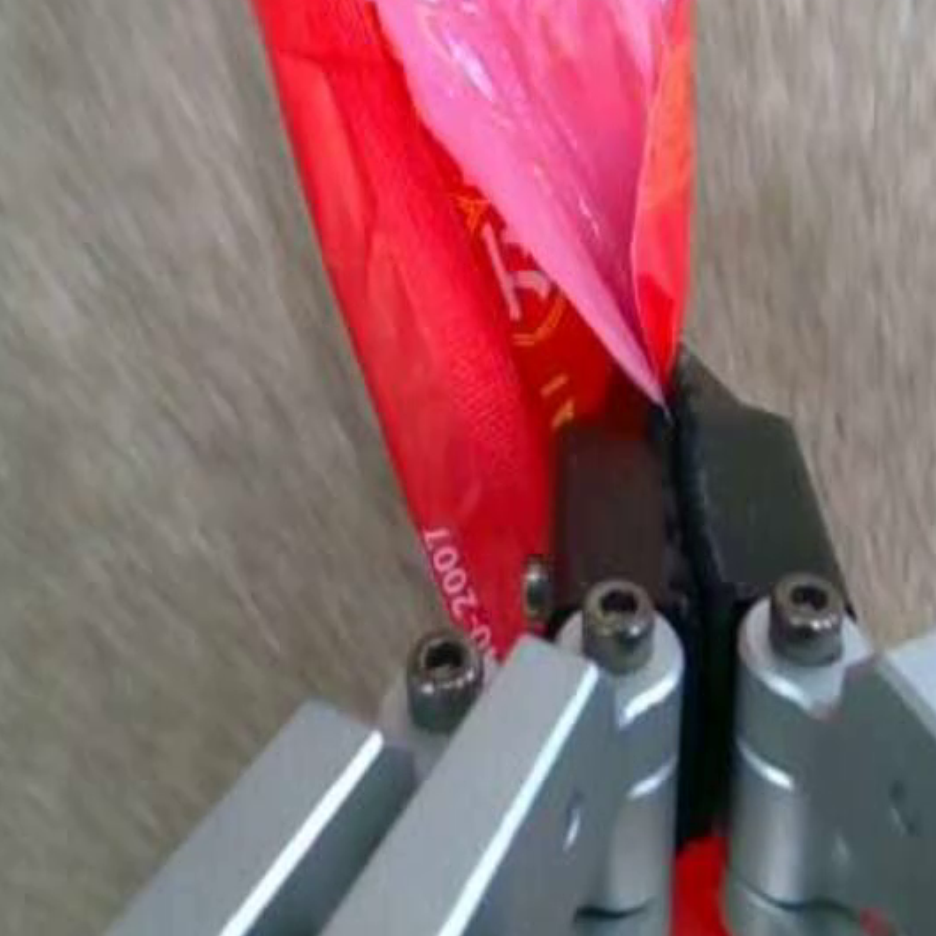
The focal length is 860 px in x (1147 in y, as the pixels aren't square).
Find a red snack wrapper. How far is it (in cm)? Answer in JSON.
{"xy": [556, 76], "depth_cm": 12.9}
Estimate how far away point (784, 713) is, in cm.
9.1
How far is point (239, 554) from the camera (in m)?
0.149
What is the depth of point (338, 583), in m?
0.148
